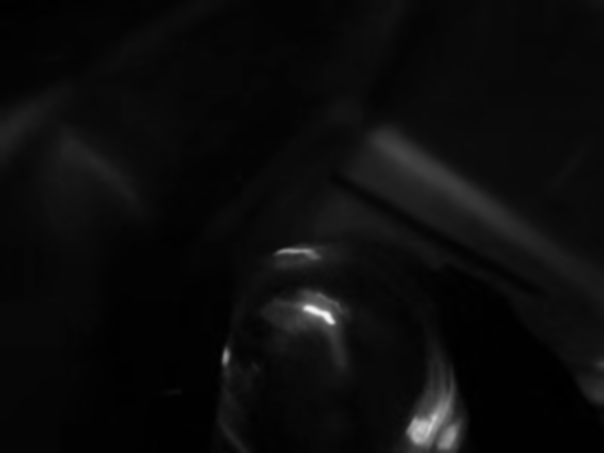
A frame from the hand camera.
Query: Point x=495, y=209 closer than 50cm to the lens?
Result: yes
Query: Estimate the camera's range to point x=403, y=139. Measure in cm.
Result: about 34.3cm
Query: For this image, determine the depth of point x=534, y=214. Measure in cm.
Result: about 33.2cm
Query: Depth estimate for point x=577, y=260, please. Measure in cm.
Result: about 32.9cm
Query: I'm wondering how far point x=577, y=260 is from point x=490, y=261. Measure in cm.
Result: about 7.4cm
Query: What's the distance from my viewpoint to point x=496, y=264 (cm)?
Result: about 33.2cm
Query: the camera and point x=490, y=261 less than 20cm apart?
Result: no
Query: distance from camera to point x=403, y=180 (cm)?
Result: about 33.8cm
